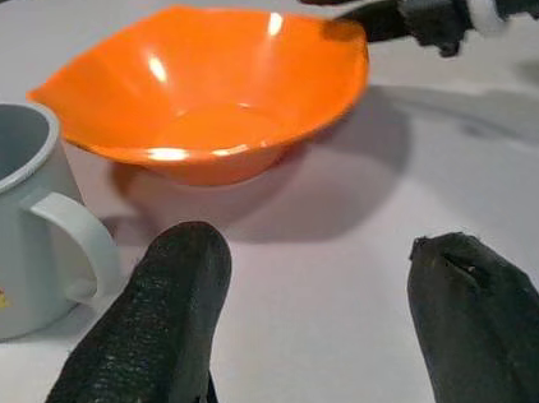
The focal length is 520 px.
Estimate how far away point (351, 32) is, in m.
0.32
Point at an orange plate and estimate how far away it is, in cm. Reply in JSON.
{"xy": [196, 96], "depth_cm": 36.0}
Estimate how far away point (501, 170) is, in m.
0.30
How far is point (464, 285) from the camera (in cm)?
7.7
